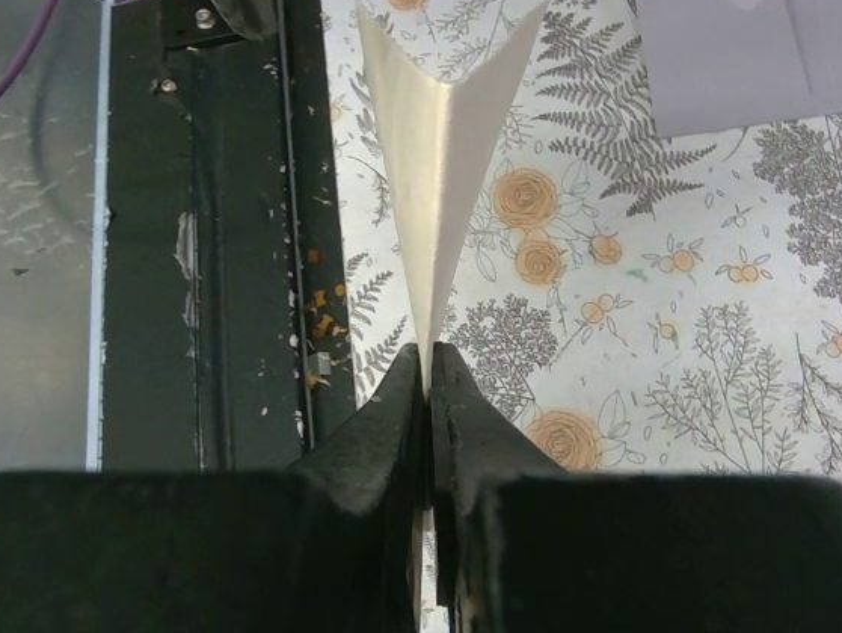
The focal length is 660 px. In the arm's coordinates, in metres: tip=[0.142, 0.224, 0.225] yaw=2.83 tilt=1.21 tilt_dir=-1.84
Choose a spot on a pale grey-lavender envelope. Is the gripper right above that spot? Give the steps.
Pale grey-lavender envelope: pixel (753, 14)
Spot straight below the gripper: (479, 441)
Error right in the picture ≈ 0.174 m
Error up in the picture ≈ 0.249 m
Picture right, in the arm's axes = (cos(yaw), sin(yaw)) = (cos(2.83), sin(2.83)) = (-0.952, 0.307)
Picture up, in the arm's axes = (-sin(yaw), cos(yaw)) = (-0.307, -0.952)
Move = error right × picture right + error up × picture up = 0.174 × (-0.952, 0.307) + 0.249 × (-0.307, -0.952) = (-0.242, -0.184) m
New position = tip + move = (0.142, 0.224) + (-0.242, -0.184) = (-0.100, 0.040) m
Length of the move = √((-0.242)² + (-0.184)²) = 0.304 m
Lined up (within 0.02 m)? 0.304 ≥ 0.02, so no
